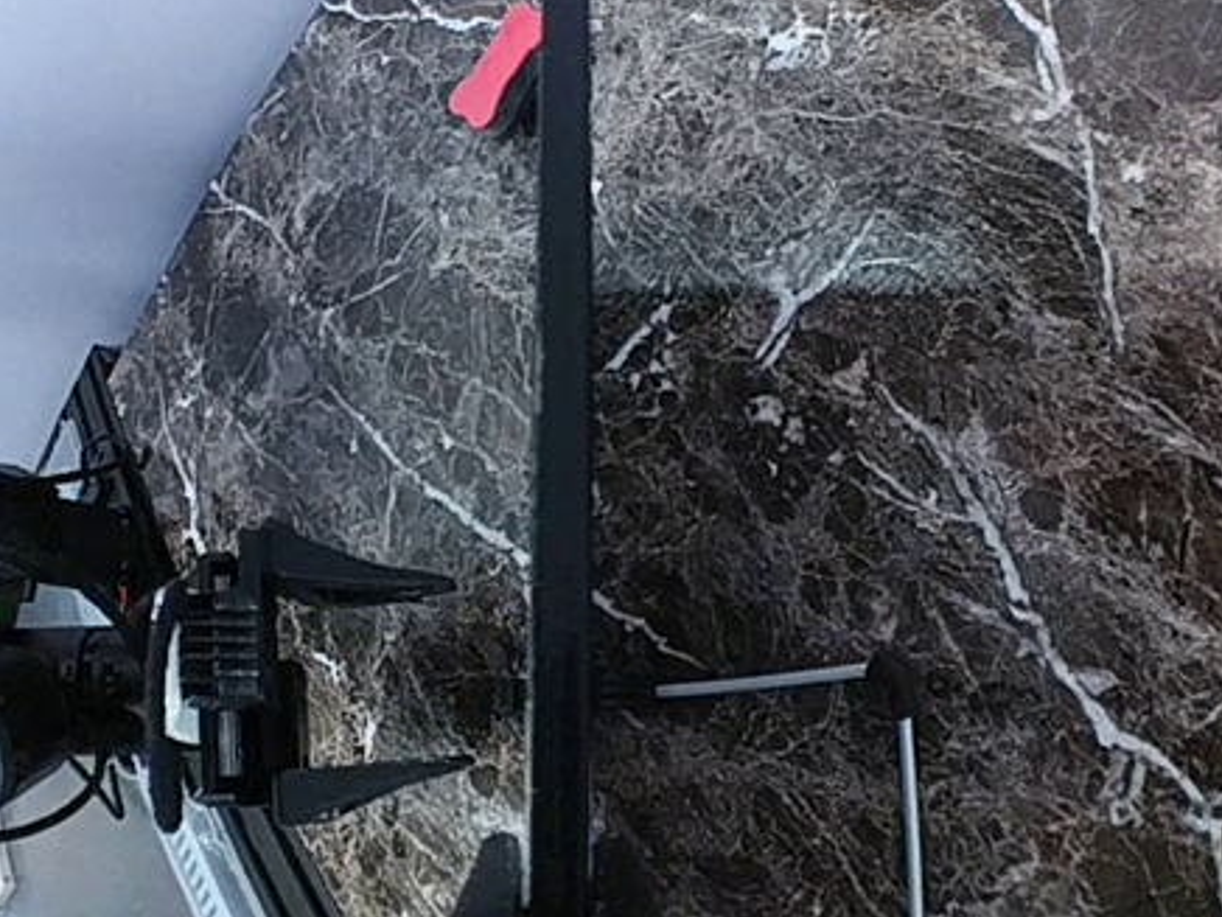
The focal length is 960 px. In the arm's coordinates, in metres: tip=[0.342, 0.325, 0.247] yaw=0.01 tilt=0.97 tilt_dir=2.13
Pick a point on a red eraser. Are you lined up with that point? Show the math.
Red eraser: pixel (475, 102)
Where the gripper would land, going straight down: (1006, 737)
Error right in the image ≈ -0.213 m
Error up in the image ≈ 0.313 m
Image right, in the arm's axes = (cos(yaw), sin(yaw)) = (cos(0.01), sin(0.01)) = (1.000, 0.010)
Image up, in the arm's axes = (-sin(yaw), cos(yaw)) = (-0.010, 1.000)
Move = error right × image right + error up × image up = -0.213 × (1.000, 0.010) + 0.313 × (-0.010, 1.000) = (-0.216, 0.311) m
Target = tip + move = (0.342, 0.325) + (-0.216, 0.311) = (0.126, 0.636) m
Distance to move = √((-0.216)² + 0.311²) = 0.379 m
Lined up (within 0.02 m)? 0.379 ≥ 0.02, so no
